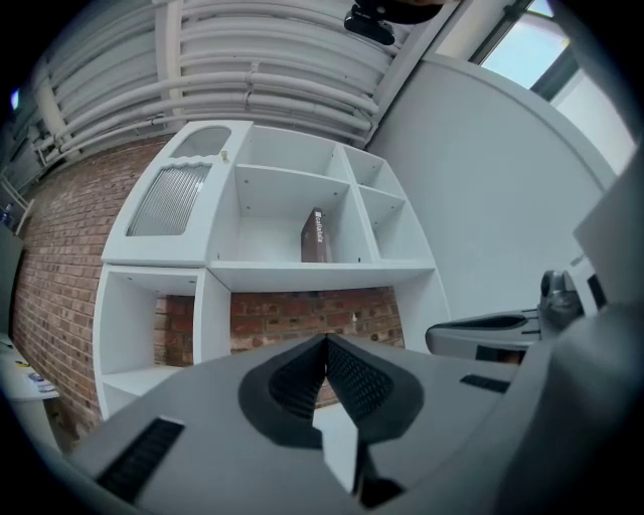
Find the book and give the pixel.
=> <314, 234>
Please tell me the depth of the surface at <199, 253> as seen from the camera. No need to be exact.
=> 239 mm
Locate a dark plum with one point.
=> I can't answer that: there isn't a dark plum in the photo.
